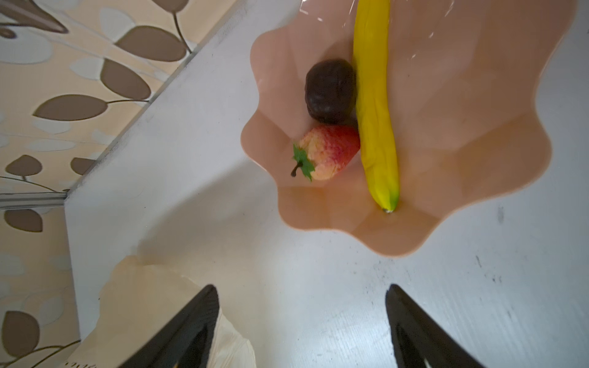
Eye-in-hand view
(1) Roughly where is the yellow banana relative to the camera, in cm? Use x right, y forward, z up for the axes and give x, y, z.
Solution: (6.2, 18.5, 12.8)
